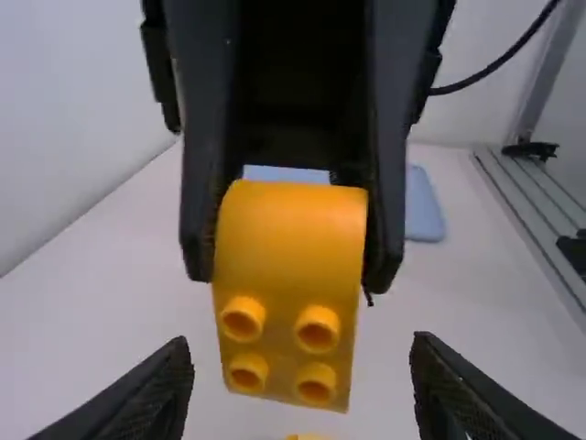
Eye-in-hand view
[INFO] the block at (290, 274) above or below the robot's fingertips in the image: above
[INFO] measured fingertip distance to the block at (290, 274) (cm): 3.5
